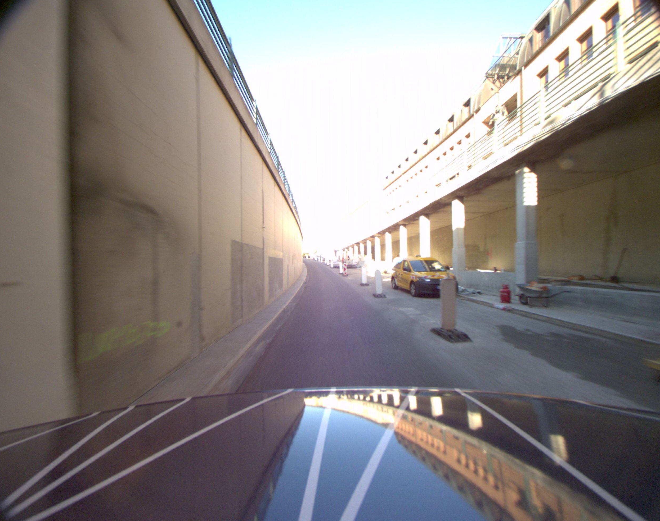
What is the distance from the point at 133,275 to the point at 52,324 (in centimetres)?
85

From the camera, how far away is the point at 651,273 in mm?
8309

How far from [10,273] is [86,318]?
64 cm

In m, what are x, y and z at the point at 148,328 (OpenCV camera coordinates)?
(-2.16, 0.81, 2.87)

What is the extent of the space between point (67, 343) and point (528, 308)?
9.81 metres

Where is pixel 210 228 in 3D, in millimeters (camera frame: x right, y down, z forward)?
(-2184, -585, 4443)

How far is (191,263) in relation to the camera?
381 centimetres

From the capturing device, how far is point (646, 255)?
8453 millimetres

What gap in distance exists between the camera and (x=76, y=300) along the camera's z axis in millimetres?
2073

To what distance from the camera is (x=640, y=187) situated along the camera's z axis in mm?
8669

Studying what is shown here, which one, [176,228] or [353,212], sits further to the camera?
[353,212]

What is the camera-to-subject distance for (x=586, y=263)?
10435 millimetres

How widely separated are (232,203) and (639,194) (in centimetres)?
1391

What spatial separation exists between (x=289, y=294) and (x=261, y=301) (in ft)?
15.7

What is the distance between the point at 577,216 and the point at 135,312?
1589 centimetres

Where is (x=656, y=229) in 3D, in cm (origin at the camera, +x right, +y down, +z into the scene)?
(1133, -108, 822)

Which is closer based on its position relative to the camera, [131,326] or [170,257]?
[131,326]

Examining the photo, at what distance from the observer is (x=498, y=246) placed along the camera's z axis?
51.7 ft

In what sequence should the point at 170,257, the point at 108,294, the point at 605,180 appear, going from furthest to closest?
the point at 605,180 > the point at 170,257 > the point at 108,294

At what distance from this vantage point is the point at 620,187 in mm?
9262

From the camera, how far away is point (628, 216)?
9.01 m

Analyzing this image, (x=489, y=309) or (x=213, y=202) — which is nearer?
(x=213, y=202)

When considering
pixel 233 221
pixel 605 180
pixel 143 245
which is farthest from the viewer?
pixel 605 180
